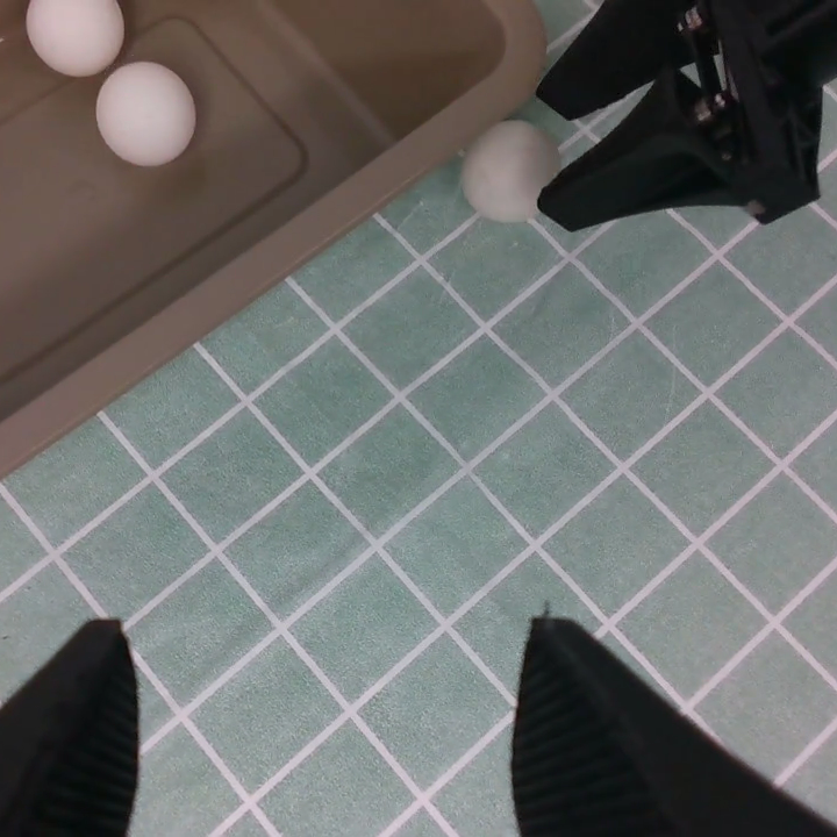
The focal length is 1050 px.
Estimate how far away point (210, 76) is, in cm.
46.2
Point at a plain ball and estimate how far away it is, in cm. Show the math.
Location: (143, 108)
Edge pixels: (146, 62), (146, 165)
Span in the image = 165 − 62 = 103 px
Real span ≈ 4.1 cm
Depth = focal length × real span / span in the image = 1050 × 4.1 / 103 = 41.8 cm
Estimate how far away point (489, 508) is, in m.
0.40
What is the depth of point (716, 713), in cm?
38.2
